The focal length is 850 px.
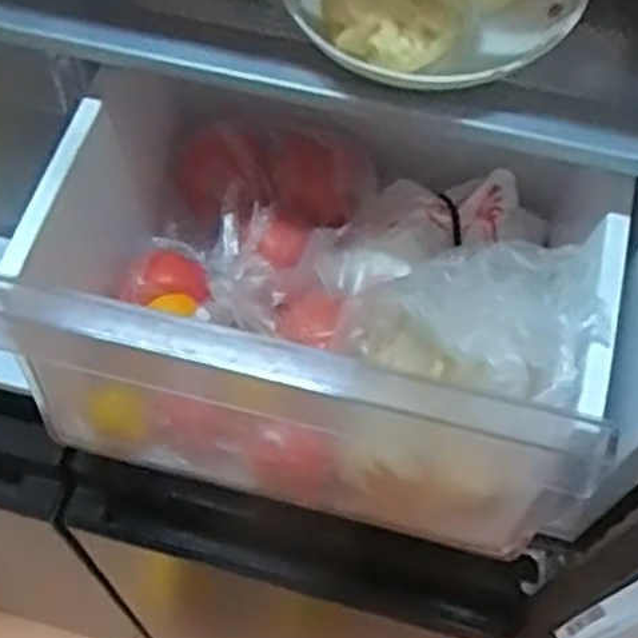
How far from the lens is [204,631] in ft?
4.203

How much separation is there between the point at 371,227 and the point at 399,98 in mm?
139

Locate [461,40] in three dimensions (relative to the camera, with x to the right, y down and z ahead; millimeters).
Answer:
(73, -140, 478)

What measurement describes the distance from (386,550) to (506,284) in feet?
0.791

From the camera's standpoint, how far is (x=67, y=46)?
20.53 inches

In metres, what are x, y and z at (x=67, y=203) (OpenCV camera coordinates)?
(-0.182, -0.080, 0.626)

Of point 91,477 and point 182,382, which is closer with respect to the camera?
point 182,382

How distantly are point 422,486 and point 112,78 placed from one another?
318 mm

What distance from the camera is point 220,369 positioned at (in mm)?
434

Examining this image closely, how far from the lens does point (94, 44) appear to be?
51.1cm

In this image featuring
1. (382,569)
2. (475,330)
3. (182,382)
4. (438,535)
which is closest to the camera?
(182,382)

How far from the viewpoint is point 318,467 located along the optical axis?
21.72 inches

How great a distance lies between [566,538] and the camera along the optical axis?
604mm

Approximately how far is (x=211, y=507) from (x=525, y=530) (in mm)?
239

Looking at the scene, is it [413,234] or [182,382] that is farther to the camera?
[413,234]

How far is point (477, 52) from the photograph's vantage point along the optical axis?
0.501 m

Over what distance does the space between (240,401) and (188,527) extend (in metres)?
0.257

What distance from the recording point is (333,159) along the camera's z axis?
0.650 meters

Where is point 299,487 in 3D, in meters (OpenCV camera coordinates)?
(-0.014, 0.120, 0.587)

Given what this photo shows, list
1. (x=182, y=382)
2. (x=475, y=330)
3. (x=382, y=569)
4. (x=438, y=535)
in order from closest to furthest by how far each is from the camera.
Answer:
(x=182, y=382)
(x=475, y=330)
(x=438, y=535)
(x=382, y=569)

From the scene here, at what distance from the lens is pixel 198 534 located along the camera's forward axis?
67.0cm

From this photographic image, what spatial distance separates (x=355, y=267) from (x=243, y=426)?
0.467 feet
